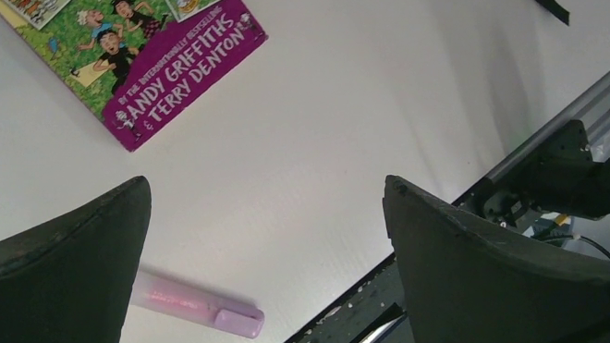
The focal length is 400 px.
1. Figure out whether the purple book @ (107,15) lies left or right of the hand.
left
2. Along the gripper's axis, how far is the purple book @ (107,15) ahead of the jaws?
143mm
